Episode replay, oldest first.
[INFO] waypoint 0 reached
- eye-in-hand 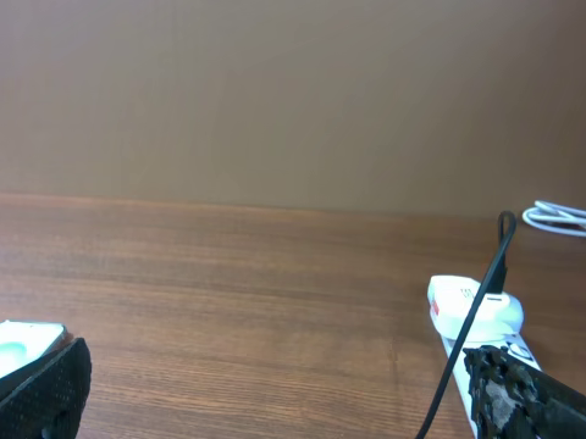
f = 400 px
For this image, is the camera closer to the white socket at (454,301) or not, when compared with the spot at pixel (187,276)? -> Yes
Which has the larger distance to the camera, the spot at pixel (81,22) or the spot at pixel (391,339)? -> The more distant is the spot at pixel (81,22).
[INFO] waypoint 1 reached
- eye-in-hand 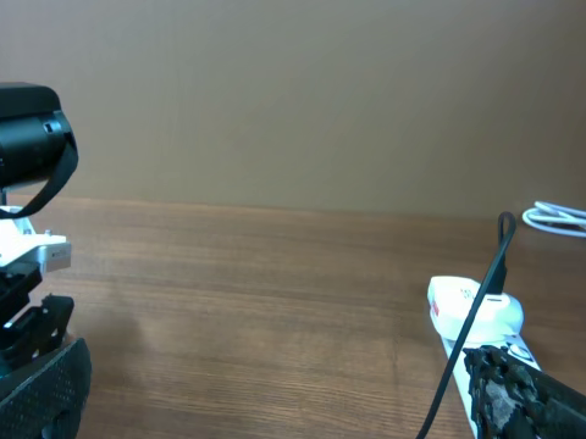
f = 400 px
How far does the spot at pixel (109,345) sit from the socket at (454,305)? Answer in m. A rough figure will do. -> ~0.31 m
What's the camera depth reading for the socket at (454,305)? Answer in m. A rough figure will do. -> Around 0.34 m.
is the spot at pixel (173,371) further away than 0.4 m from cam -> No
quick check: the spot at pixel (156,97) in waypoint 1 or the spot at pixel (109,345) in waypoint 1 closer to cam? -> The spot at pixel (109,345) in waypoint 1, by the look of it.
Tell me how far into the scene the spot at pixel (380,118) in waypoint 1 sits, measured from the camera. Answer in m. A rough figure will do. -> It's roughly 0.58 m from the lens.
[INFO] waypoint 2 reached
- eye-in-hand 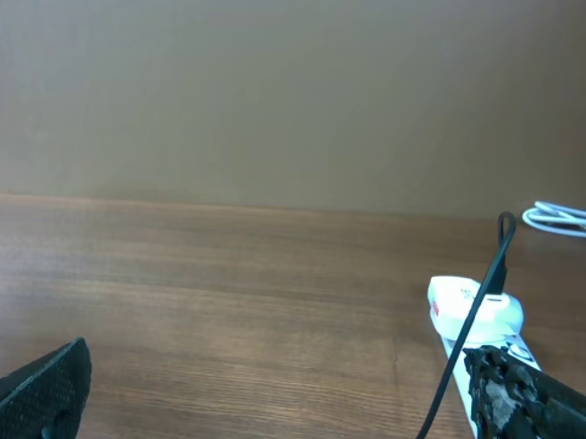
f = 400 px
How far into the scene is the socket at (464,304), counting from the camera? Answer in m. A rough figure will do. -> Close to 0.34 m.
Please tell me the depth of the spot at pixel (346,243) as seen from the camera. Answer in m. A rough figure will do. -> 0.55 m or so.
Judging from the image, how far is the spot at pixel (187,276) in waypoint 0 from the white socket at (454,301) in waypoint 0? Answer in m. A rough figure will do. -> That's roughly 0.29 m.
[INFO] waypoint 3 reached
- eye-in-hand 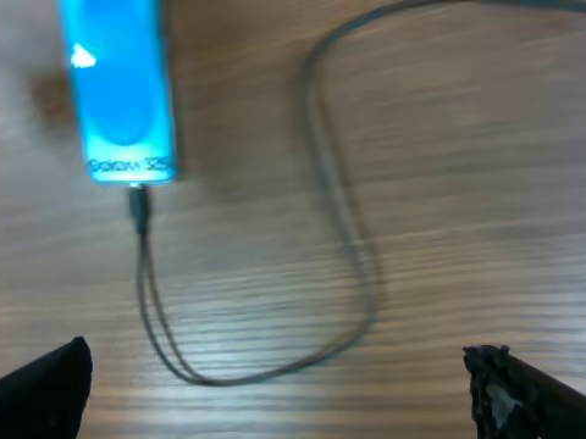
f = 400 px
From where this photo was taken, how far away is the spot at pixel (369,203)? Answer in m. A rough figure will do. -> The depth is 0.25 m.
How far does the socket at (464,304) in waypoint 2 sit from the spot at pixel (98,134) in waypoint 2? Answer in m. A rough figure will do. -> ~0.57 m
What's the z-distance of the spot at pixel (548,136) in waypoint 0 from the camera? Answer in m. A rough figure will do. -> Roughly 0.57 m.
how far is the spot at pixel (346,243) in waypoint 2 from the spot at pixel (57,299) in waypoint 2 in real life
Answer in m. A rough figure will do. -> Estimated: 0.35 m.
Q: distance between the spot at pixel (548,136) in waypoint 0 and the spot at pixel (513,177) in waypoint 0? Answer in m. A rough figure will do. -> Somewhere around 0.07 m.
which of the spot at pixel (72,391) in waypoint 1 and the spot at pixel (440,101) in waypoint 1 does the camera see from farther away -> The spot at pixel (440,101) in waypoint 1 is further away.
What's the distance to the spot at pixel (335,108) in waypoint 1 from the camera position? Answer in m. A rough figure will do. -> 0.57 m, roughly.
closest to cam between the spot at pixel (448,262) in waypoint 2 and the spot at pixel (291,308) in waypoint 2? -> Closer: the spot at pixel (291,308) in waypoint 2
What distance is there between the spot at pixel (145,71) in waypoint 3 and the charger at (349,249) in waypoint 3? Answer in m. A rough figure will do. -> The distance is about 0.17 m.
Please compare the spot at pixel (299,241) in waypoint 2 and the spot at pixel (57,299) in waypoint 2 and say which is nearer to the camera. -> Looks like the spot at pixel (57,299) in waypoint 2.
